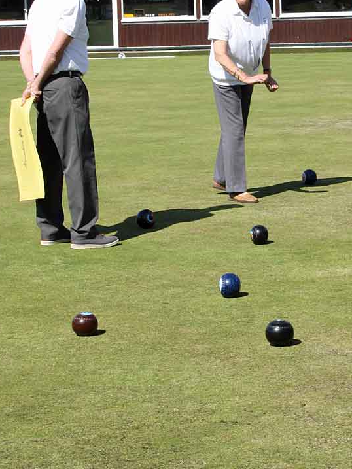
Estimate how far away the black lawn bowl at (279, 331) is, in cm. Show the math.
Edge pixels: (264, 332), (294, 332)
Actual size ≈ 13.6 cm
Apparent size = 294 − 264 = 30 px
Focal length ≈ 1140 px
Depth = focal length × actual size ÷ apparent size = 1140 × 13.6 ÷ 30 = 516.8 cm
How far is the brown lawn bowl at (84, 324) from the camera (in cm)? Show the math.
Edge pixels: (71, 324), (98, 324)
Actual size ≈ 13.0 cm
Apparent size = 98 − 71 = 27 px
Depth = focal length × actual size ÷ apparent size = 1140 × 13.0 ÷ 27 = 548.9 cm
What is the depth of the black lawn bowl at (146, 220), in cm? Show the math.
Edge pixels: (145, 208), (145, 229)
Actual size ≈ 15.4 cm
Apparent size = 229 − 208 = 21 px
Depth = focal length × actual size ÷ apparent size = 1140 × 15.4 ÷ 21 = 836.0 cm
